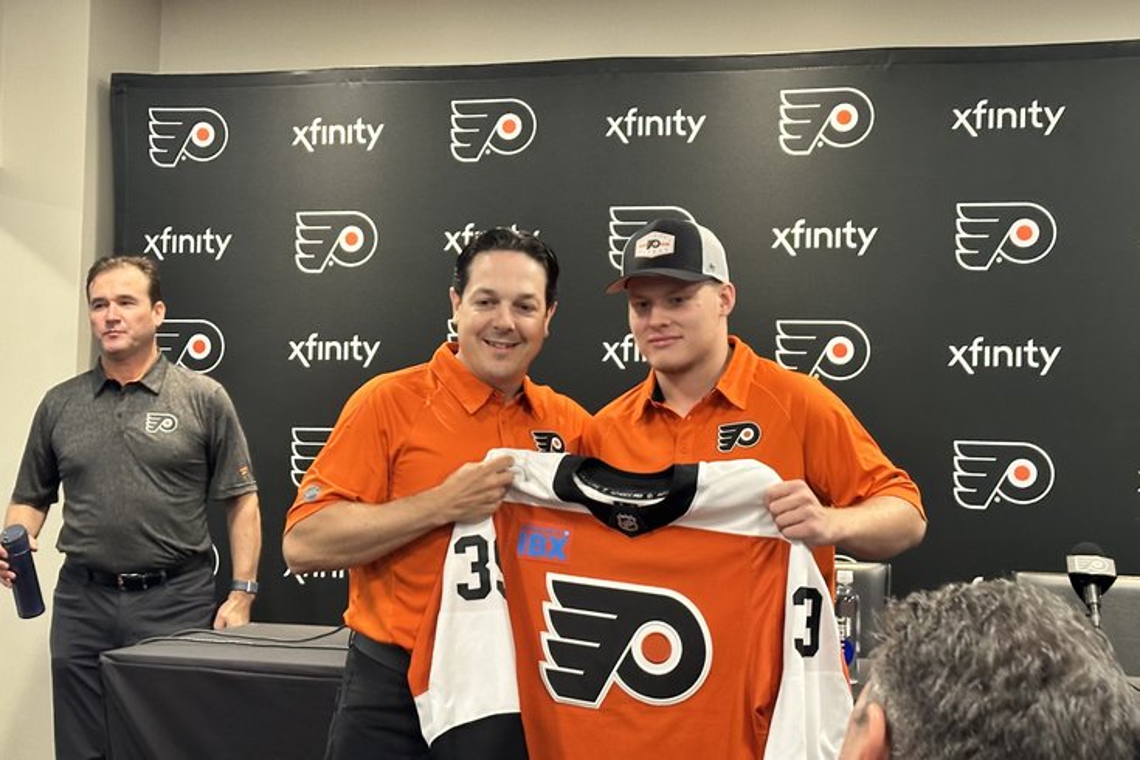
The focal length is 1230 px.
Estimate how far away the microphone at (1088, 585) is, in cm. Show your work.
Edge pixels: (1066, 556), (1100, 620)
Real size across the view ~ 18.4 cm
Size in the image = sqrt((1100 - 1066)**2 + (620 - 556)**2) = 72 px
Distance = focal length * real size / size in the image = 1230 * 18.4 / 72 = 314.3 cm
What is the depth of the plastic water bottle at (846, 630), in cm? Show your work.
Edge pixels: (849, 569), (849, 678)
Real size across the view ~ 32.2 cm
Size in the image = 678 - 569 = 109 px
Distance = focal length * real size / size in the image = 1230 * 32.2 / 109 = 363.4 cm
